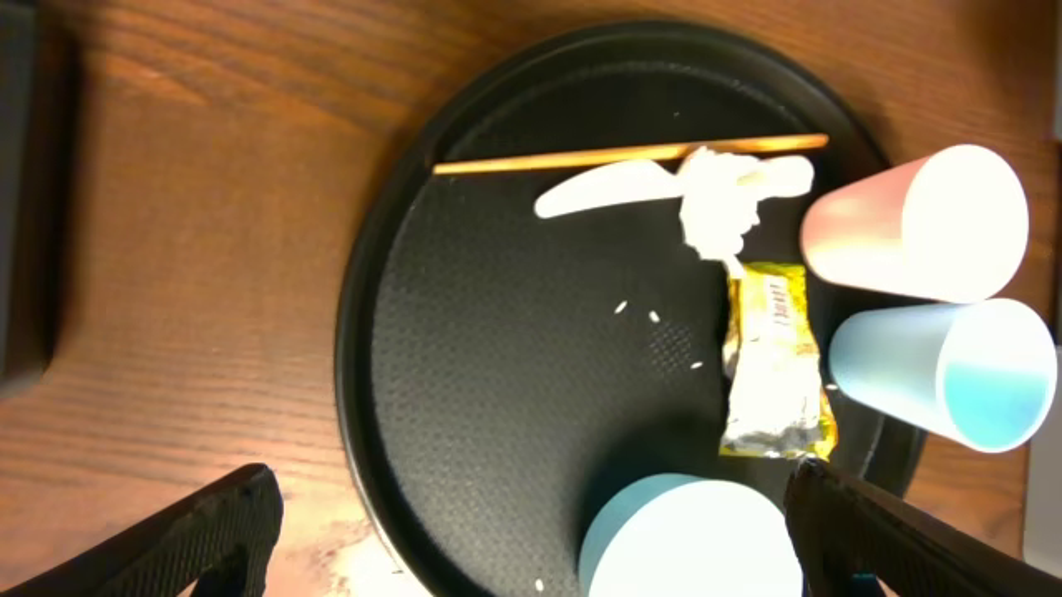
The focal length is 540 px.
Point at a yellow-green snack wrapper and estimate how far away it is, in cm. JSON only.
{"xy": [780, 420], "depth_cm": 30.2}
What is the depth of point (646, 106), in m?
0.306
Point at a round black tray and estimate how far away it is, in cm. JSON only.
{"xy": [525, 398], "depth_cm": 29.0}
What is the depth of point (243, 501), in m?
0.083
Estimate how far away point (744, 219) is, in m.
0.303
